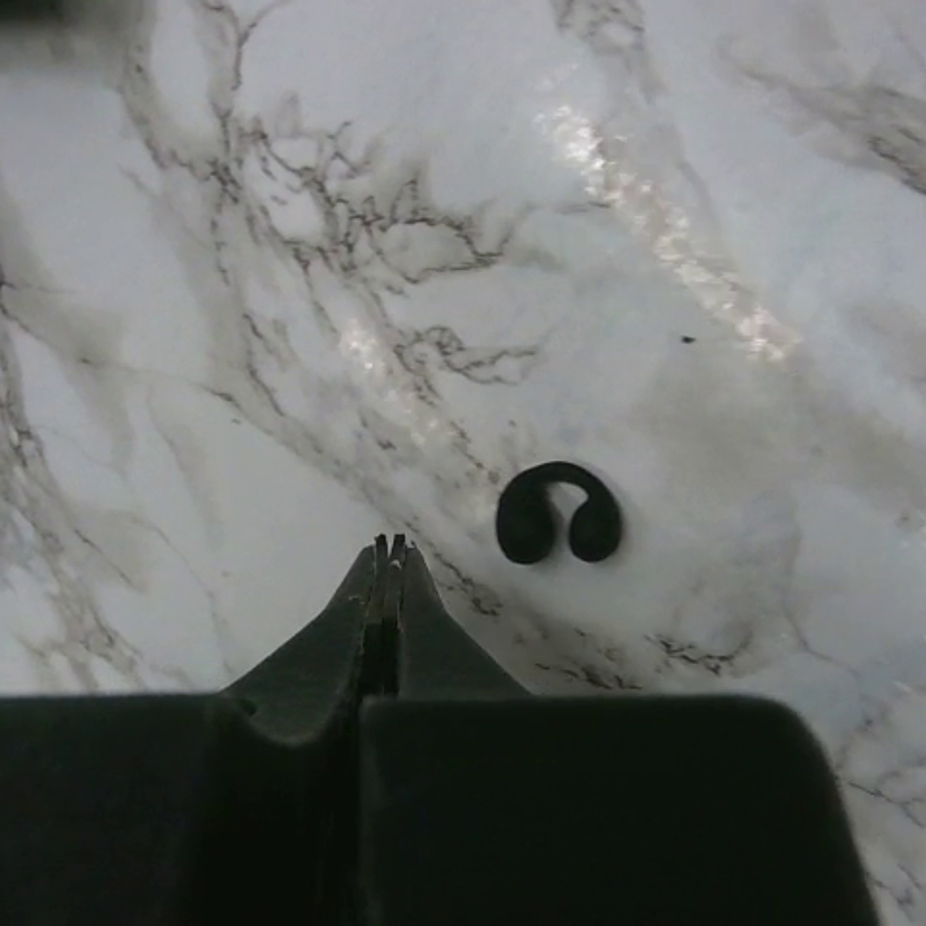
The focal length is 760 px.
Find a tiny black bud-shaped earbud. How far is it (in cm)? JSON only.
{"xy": [523, 512], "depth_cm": 16.6}
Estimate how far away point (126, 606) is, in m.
0.225
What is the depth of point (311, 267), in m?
0.195
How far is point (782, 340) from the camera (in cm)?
15.3
